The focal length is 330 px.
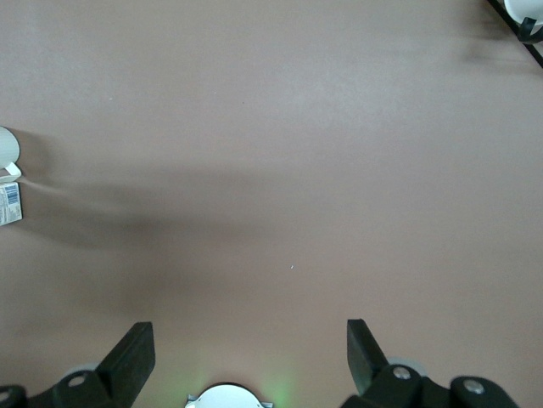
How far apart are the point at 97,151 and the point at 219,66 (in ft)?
0.88

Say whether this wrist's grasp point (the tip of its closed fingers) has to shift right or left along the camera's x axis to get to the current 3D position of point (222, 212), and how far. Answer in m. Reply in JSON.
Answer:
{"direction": "left", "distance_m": 0.083}

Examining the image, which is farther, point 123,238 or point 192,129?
point 123,238

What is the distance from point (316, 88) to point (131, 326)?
59.0 cm

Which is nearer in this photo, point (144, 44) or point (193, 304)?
point (144, 44)

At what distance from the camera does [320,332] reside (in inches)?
26.03

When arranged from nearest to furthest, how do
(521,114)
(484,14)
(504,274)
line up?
1. (484,14)
2. (521,114)
3. (504,274)

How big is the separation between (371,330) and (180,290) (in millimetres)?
390

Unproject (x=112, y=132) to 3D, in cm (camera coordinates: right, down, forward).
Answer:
(-28.7, -13.0, 58.0)

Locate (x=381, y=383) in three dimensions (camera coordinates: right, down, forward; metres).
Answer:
(0.033, 0.055, 0.100)

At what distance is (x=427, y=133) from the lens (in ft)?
1.85

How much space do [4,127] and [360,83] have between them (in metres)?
0.63

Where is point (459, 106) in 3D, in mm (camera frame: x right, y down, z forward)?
(314, -166, 550)

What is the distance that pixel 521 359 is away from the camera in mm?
660

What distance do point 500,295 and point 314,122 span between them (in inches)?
19.26

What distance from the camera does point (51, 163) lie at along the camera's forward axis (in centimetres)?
59.8

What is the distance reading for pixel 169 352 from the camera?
0.68 meters

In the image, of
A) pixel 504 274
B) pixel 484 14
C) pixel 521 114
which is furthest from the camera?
pixel 504 274

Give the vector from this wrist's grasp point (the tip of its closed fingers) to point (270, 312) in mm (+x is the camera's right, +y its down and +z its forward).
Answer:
(4, 153, 490)

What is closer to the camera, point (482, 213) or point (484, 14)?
point (484, 14)

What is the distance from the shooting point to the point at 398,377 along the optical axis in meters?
0.10

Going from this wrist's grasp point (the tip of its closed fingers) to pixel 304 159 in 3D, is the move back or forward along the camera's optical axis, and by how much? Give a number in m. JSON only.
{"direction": "forward", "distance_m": 0.416}

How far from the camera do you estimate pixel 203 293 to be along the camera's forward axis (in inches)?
25.56

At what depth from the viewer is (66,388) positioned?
0.10 metres

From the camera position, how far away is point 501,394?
0.09 metres

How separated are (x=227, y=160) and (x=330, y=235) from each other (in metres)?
0.23

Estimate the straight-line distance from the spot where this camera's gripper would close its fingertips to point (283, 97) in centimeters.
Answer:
46.2
